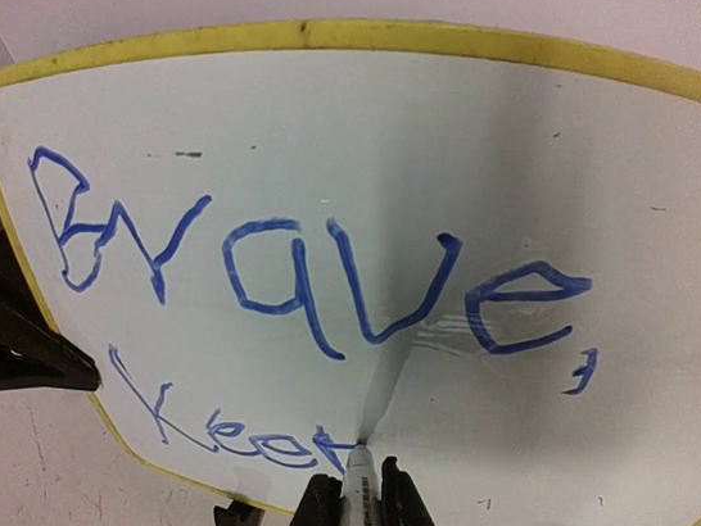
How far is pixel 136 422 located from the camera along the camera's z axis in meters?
0.183

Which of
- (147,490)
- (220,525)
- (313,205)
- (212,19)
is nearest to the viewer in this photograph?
(313,205)

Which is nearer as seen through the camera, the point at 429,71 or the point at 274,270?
the point at 429,71

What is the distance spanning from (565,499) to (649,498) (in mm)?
36

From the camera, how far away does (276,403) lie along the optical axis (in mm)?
143

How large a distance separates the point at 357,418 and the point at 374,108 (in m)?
0.097

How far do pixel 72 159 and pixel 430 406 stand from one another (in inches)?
4.97

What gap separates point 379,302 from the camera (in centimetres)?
10.7

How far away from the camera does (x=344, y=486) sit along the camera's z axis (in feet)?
0.290

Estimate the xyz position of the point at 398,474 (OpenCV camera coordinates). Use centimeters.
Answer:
(1.0, 4.3, 8.3)

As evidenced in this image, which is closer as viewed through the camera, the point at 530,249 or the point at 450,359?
the point at 530,249

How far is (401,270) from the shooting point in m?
0.100

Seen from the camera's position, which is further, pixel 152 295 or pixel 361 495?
pixel 152 295

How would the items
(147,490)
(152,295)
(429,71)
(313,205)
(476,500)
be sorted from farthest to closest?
(147,490)
(476,500)
(152,295)
(313,205)
(429,71)

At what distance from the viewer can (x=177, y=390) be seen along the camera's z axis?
6.14 inches

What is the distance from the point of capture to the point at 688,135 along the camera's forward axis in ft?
0.214

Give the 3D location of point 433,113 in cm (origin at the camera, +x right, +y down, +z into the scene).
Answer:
(1.5, -2.8, 7.8)

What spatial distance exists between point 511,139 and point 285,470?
15.5cm

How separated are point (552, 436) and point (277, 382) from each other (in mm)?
89

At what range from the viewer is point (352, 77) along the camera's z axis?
0.256 feet

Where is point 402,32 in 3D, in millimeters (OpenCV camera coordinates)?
(9, -41, 71)

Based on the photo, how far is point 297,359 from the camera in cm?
12.7

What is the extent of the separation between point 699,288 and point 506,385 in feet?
0.188
